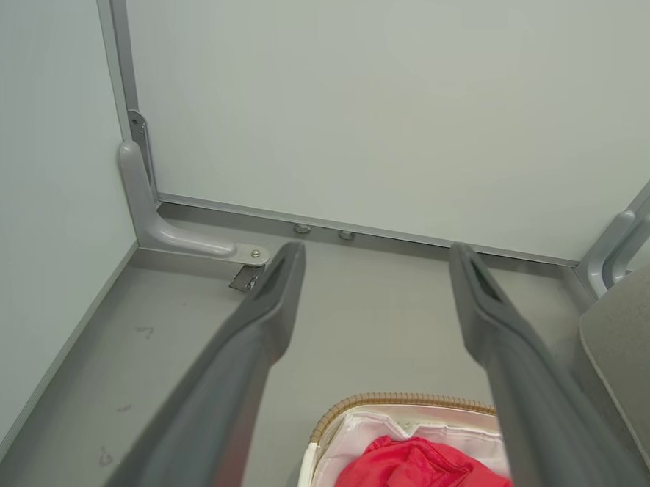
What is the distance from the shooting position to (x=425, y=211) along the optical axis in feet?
2.325

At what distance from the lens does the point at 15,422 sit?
1.289 ft

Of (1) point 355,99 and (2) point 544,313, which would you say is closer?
(1) point 355,99

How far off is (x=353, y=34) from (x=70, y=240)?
45.7cm

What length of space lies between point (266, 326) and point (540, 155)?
69.6 centimetres

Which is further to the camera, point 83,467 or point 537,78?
point 537,78

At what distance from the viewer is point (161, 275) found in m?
0.677

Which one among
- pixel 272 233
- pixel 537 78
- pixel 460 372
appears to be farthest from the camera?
pixel 272 233

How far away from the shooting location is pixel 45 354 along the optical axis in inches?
16.93

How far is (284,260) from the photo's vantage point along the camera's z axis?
0.101 metres

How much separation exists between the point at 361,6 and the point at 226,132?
11.58 inches

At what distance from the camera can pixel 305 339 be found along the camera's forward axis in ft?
2.031

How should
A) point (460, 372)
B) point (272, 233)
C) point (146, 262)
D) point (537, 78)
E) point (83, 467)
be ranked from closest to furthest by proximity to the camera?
point (83, 467) < point (537, 78) < point (460, 372) < point (146, 262) < point (272, 233)

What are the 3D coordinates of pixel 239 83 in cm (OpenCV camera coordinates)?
(-13.2, -25.2, 56.6)

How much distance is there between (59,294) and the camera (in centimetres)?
43.7

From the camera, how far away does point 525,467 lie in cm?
5.7

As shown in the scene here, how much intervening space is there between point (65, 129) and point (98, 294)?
0.761 feet

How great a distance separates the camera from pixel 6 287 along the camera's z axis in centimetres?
35.5

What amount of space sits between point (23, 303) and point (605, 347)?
2.457ft

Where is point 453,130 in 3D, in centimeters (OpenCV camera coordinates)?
(22.3, -19.8, 59.4)

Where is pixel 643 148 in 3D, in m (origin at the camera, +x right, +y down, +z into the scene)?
(0.596, -0.179, 0.588)

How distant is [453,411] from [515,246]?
0.480 meters

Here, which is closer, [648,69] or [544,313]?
[648,69]
